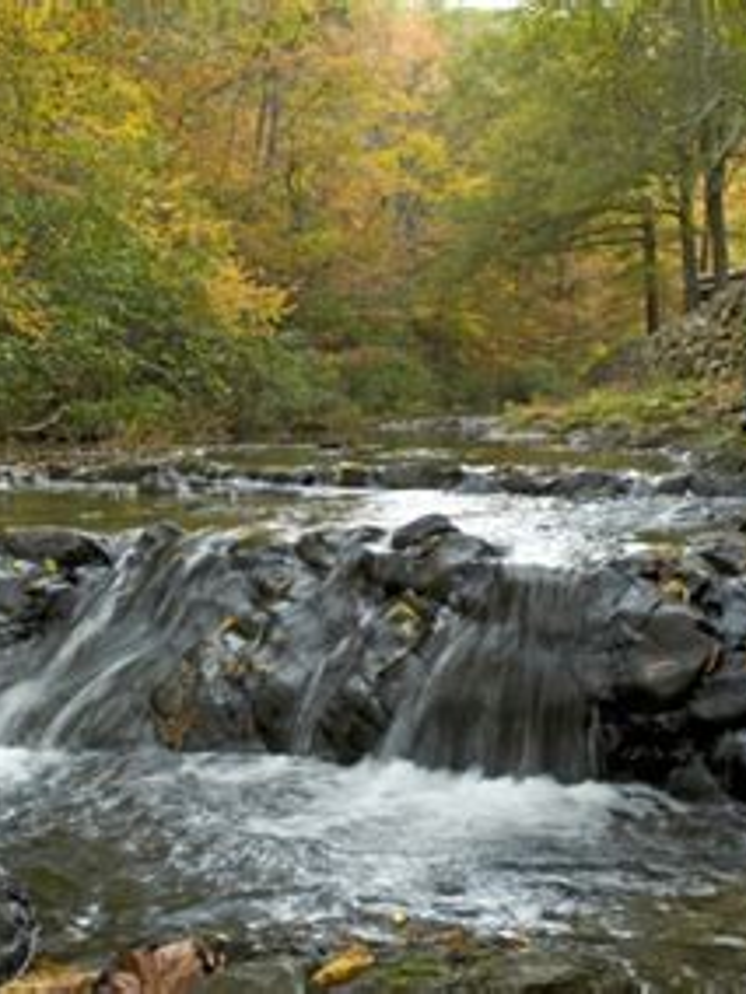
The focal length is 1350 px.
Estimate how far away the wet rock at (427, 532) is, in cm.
592.8
